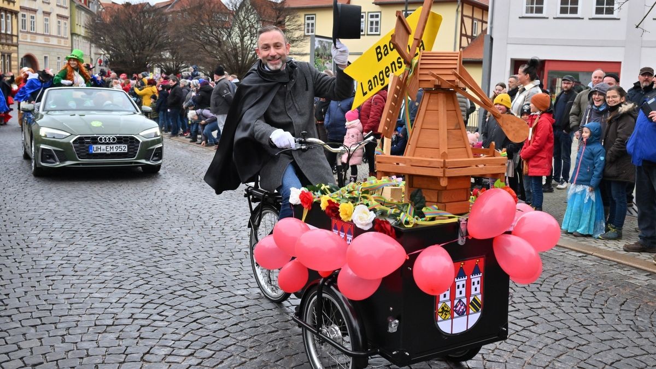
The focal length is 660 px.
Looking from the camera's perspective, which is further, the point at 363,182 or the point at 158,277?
the point at 158,277

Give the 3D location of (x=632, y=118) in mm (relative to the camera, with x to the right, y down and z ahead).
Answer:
(3704, -805, 8055)

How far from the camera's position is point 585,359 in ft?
14.0

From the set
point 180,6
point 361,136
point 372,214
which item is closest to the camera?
point 372,214

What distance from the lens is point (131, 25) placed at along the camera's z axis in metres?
63.4

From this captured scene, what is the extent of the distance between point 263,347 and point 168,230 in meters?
3.76

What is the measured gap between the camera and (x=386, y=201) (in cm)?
372

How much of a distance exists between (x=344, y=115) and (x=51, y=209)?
5251 millimetres

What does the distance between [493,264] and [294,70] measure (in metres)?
2.26

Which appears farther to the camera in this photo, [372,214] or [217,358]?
[217,358]

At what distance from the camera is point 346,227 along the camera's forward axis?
373 cm

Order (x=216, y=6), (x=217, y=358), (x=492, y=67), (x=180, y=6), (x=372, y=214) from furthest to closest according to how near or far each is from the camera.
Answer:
(x=180, y=6), (x=216, y=6), (x=492, y=67), (x=217, y=358), (x=372, y=214)

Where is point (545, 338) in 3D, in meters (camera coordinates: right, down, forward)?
(1.53, 1.08, 4.64)

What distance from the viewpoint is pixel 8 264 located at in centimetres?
621

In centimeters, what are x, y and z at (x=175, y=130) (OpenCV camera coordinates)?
(-499, -177, 2161)

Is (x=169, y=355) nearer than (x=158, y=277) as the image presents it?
Yes

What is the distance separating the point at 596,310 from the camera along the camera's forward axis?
527 centimetres

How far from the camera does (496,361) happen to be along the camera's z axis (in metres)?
4.25

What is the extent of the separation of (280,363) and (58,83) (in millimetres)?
12906

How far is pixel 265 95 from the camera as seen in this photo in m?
4.96

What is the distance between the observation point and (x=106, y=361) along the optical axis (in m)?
4.12

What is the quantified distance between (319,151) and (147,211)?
4573mm

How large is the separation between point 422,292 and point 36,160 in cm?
941
